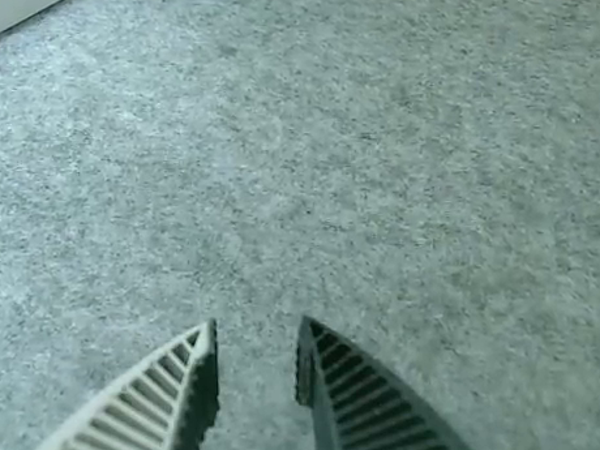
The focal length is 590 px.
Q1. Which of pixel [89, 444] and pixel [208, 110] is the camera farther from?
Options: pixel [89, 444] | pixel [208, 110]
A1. pixel [208, 110]

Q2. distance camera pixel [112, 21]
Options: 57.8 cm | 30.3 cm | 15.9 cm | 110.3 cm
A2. 30.3 cm

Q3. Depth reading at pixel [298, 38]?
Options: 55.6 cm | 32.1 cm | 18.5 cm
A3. 32.1 cm

